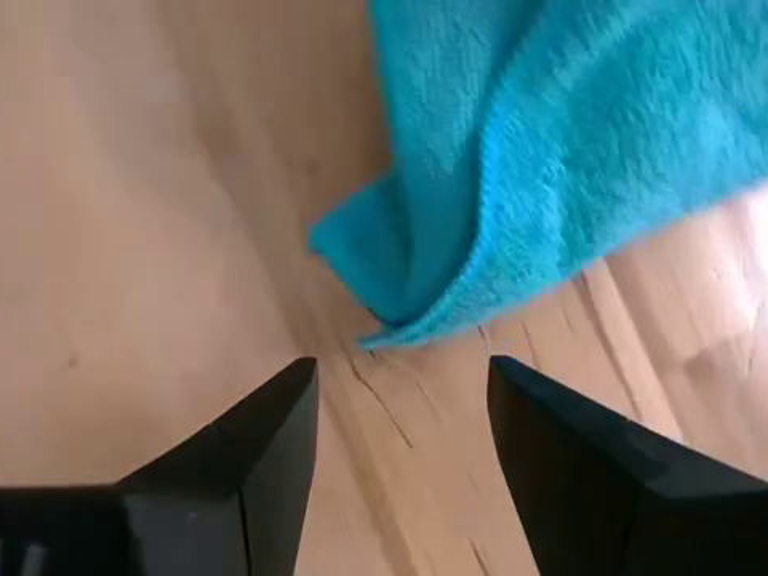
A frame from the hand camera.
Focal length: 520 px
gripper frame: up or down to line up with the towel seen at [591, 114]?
up
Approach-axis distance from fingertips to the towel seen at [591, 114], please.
about 5.7 cm
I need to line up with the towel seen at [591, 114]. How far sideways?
right by 5.4 cm
